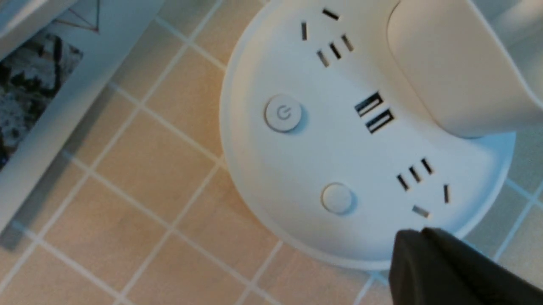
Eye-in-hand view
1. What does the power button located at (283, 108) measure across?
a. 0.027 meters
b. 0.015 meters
b.
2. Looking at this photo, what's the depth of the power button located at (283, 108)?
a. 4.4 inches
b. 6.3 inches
b.
